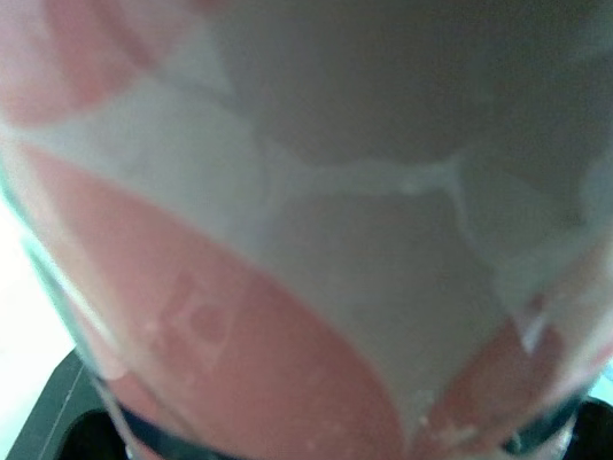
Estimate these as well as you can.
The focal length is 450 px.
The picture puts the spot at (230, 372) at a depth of 6.4 centimeters.
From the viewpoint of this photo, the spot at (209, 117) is 7.0 centimeters away.
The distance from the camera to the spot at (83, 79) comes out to 7.5 centimeters.
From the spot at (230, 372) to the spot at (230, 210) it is 2.3 centimeters.
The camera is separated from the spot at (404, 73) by 7.2 centimeters.
